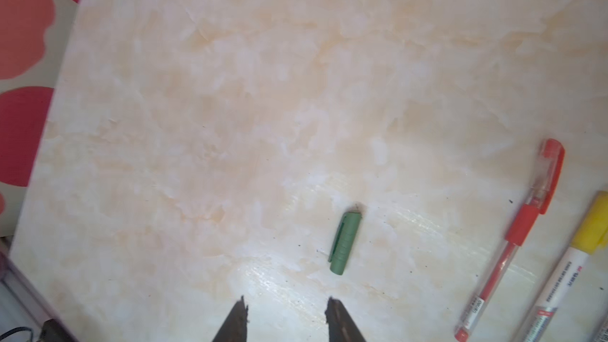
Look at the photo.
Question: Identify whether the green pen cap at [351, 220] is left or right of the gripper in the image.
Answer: For alignment with the green pen cap at [351, 220], the direction of travel is right.

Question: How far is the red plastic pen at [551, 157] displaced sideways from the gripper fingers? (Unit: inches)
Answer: Compared with the fingertips, the red plastic pen at [551, 157] sits off to the side by 7.9in right.

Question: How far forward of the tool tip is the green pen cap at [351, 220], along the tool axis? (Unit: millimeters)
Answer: Along the tool axis, the green pen cap at [351, 220] sits beyond the tool tip by 118mm.

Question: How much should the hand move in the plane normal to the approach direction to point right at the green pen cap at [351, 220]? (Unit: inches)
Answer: The alignment correction needed for the green pen cap at [351, 220] in the gripper's own frame is 2.4in right and 1.8in down.

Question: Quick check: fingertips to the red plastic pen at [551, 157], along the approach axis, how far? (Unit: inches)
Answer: Projected onto the approach axis, the distance from the fingertips to the red plastic pen at [551, 157] comes to 4.0in.

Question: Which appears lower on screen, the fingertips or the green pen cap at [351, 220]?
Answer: The fingertips are lower in the picture.

